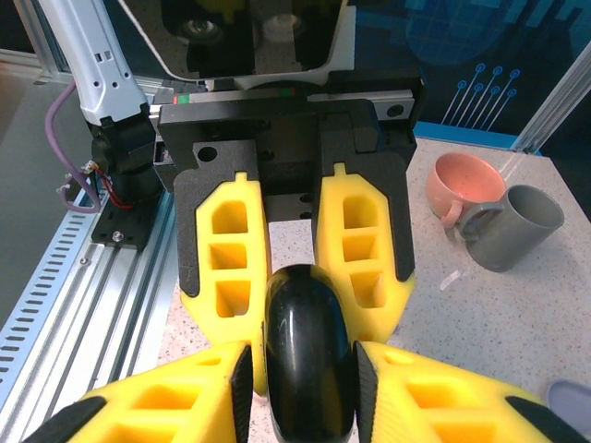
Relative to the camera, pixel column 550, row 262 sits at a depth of 585 mm.
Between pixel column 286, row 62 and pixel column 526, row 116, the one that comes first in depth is pixel column 286, row 62.
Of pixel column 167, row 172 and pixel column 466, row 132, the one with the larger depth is pixel column 466, row 132.
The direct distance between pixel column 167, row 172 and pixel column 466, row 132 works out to 824 mm.
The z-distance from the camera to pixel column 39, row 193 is 521 mm.
